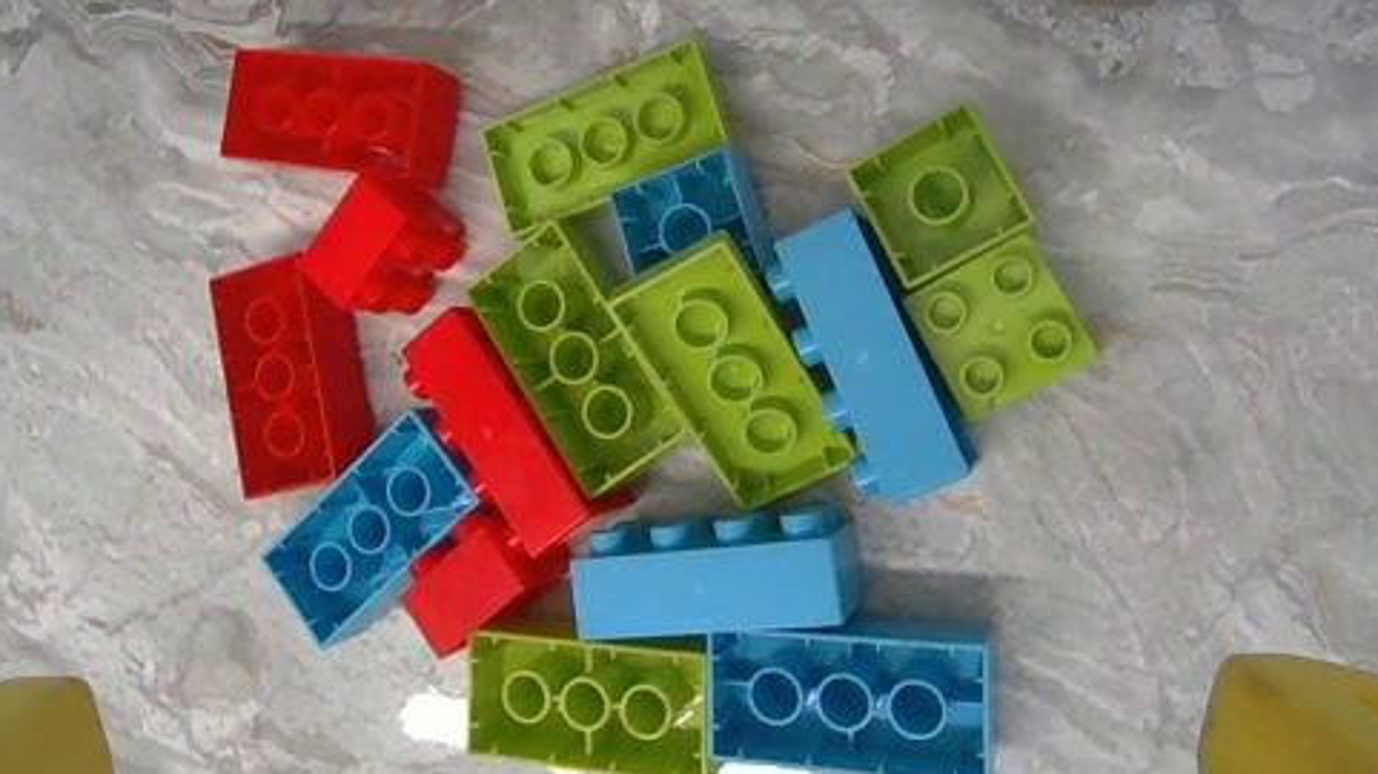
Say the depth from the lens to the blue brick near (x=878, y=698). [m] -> 0.252 metres
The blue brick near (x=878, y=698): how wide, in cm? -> 3.4 centimetres
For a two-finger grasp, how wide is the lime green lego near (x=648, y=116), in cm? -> 2.8 centimetres
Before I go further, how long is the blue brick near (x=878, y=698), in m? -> 0.063 metres
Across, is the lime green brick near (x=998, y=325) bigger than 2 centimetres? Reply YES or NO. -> YES
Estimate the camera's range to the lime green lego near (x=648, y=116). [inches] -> 11.4 inches
